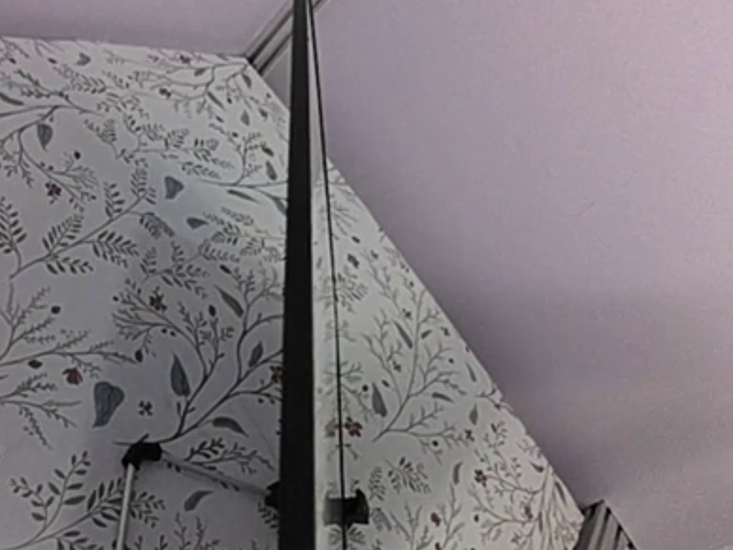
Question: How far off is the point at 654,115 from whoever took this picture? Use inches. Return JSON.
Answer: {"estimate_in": 24.7}

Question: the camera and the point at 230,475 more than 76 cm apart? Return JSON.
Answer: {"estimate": false}

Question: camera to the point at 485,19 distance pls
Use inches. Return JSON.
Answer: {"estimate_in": 27.2}

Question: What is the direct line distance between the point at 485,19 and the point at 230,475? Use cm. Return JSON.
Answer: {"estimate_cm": 56.6}

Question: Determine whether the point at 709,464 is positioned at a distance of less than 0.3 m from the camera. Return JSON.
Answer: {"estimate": false}

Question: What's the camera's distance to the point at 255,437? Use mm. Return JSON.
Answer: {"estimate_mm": 415}

